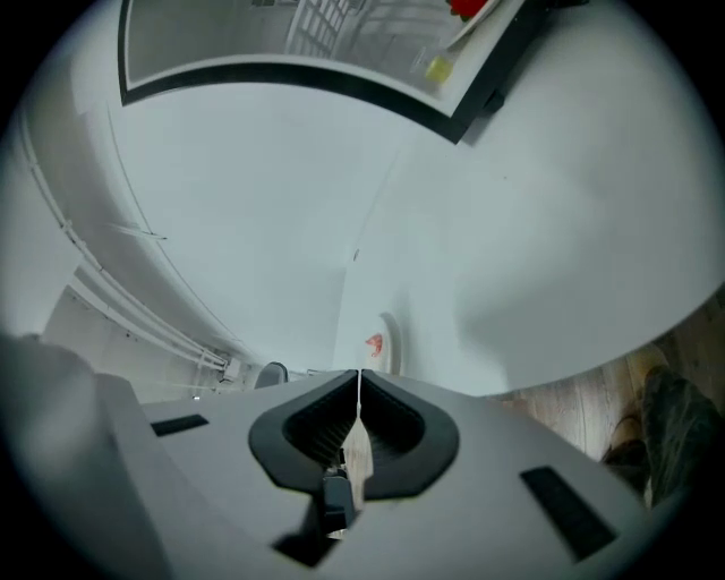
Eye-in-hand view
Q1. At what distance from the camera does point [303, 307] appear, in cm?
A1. 127.0

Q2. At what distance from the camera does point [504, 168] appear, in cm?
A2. 10.5

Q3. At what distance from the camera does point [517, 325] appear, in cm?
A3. 8.6

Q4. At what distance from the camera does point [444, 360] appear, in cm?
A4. 14.2

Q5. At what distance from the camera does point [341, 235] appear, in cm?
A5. 71.8

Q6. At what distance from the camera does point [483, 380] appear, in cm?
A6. 9.9

